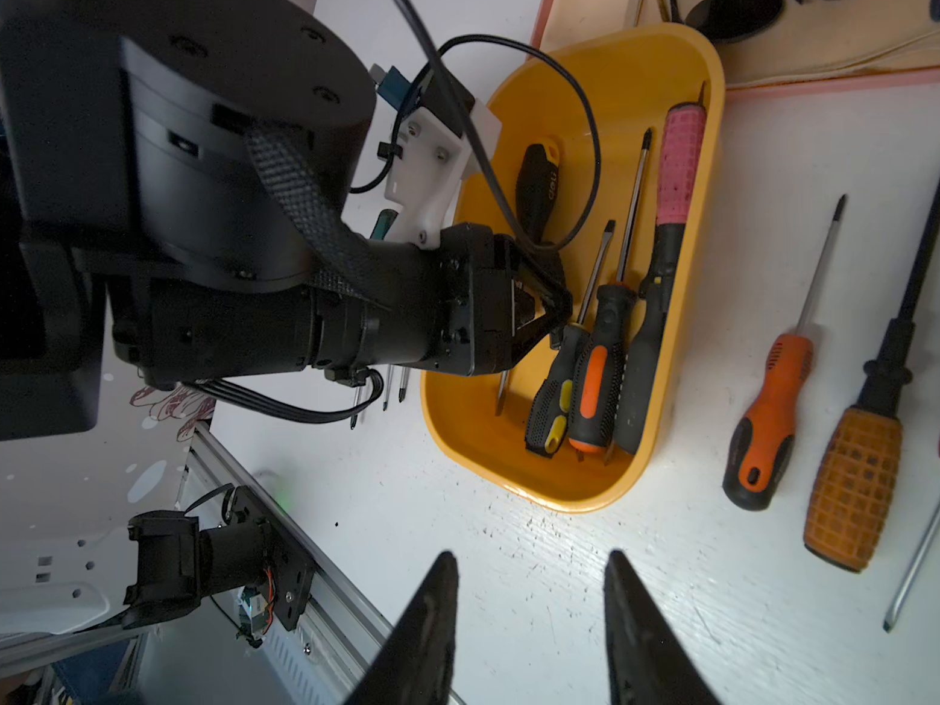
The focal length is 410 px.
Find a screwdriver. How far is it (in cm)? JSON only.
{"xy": [766, 432], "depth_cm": 19.6}
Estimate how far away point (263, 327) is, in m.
0.134
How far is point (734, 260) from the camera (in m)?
0.235
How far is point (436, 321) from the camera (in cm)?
18.7
